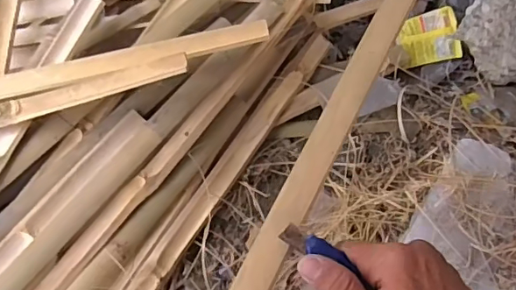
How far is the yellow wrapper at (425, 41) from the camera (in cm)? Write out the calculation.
Opposite edges: (395, 43), (457, 31)
Actual span ≈ 12.3 cm
Span in the image = √((457 - 395)² + (43 - 31)²) = 63 px
Focal length ≈ 500 px
Depth = focal length · actual span / span in the image = 500 · 12.3 / 63 = 97.6 cm
